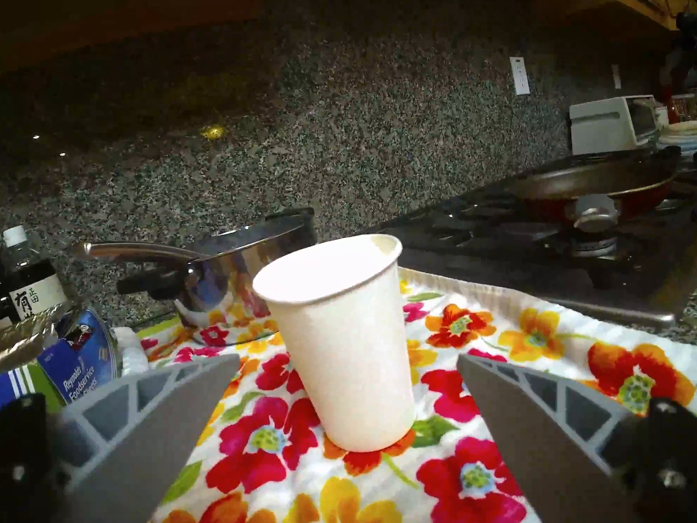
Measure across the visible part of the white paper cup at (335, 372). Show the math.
Actual span ≈ 12.3 cm
Opposite edges: (325, 242), (341, 448)
Span in the image = √((341 − 325)² + (448 − 242)²) = 207 px
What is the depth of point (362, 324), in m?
0.153
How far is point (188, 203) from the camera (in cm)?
55.6
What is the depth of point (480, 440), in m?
0.172
